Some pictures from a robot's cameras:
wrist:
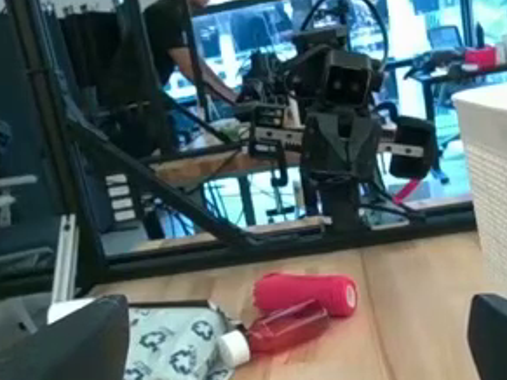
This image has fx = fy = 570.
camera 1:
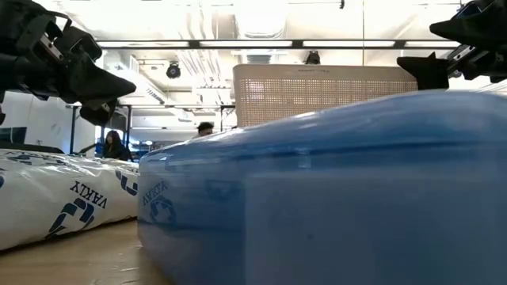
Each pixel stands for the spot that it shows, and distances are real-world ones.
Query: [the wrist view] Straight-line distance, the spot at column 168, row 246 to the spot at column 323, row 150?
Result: 0.371 metres
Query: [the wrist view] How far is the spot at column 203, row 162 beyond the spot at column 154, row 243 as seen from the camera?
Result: 1.043 metres
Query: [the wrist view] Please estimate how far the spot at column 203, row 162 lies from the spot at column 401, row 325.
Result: 1.452 metres
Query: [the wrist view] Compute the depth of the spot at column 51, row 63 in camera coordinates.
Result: 0.729 metres
